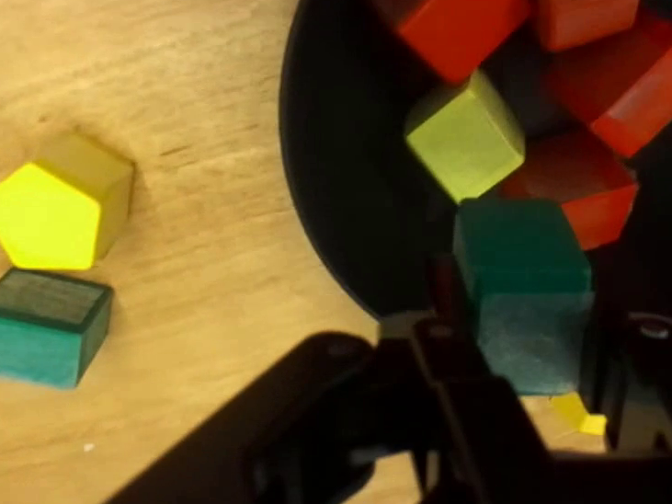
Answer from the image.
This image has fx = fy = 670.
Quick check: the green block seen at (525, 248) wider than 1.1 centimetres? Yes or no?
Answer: Yes.
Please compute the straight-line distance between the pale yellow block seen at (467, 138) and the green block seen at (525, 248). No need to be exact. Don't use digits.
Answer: Eight centimetres.
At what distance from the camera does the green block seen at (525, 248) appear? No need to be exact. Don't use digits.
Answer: Fifteen centimetres.
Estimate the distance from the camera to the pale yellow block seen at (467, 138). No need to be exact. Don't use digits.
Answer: Twenty-three centimetres.
